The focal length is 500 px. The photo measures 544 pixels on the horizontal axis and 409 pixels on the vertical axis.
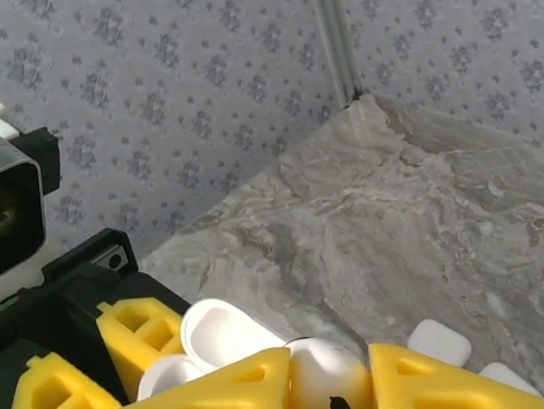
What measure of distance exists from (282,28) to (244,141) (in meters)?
0.200

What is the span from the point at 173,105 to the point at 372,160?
1.024ft

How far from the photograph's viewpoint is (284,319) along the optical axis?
58.8cm

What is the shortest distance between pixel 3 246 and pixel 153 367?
60mm

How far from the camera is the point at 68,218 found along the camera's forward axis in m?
0.730

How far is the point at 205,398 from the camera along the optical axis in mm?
74

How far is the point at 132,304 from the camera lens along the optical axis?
178mm

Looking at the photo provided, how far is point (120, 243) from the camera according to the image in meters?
0.211

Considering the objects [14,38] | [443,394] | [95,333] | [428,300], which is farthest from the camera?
[14,38]

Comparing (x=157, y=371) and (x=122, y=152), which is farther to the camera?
(x=122, y=152)

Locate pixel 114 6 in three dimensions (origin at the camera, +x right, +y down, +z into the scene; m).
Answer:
(-0.204, -0.257, 0.654)

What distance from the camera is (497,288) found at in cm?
52.2

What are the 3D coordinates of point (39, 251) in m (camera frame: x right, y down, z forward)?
(-0.082, 0.016, 0.186)

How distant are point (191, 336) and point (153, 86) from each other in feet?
2.081

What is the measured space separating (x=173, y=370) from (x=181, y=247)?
0.605 metres

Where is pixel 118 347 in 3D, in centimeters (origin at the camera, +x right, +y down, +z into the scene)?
(-4.8, 4.5, 16.5)

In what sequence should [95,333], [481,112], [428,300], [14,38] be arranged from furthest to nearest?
[481,112], [14,38], [428,300], [95,333]

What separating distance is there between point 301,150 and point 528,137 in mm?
355

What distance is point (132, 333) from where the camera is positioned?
6.66 inches

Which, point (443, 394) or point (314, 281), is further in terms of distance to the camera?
point (314, 281)

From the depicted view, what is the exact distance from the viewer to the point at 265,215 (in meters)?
0.733

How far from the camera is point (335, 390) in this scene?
3.40 inches
